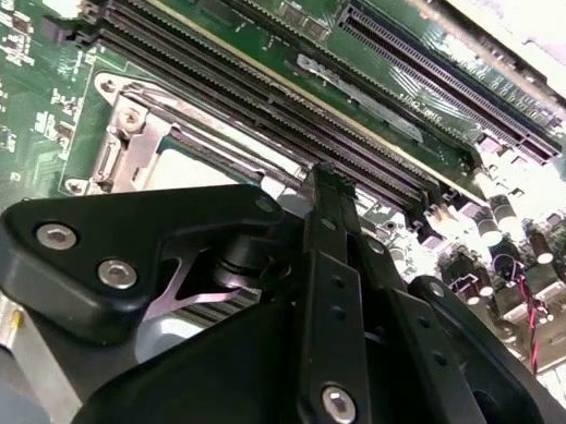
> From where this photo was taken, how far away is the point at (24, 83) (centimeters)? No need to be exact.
~16 cm.
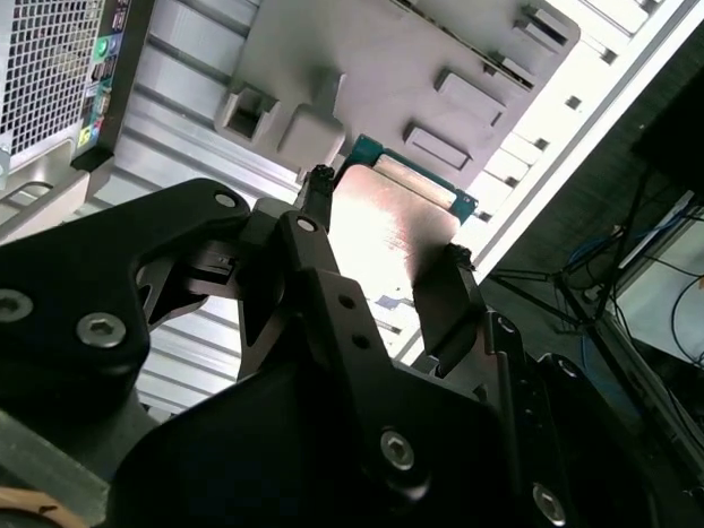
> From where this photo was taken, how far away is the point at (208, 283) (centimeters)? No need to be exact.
~10 cm.
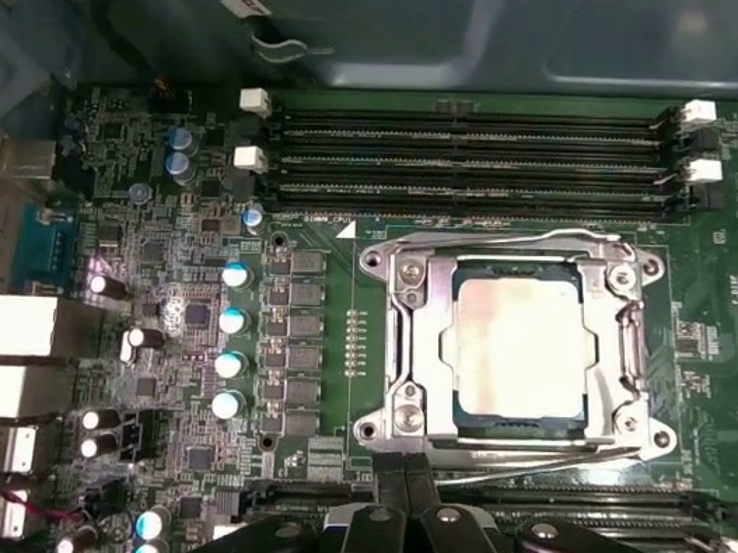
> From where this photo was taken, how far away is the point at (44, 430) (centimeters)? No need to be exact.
~17 cm.
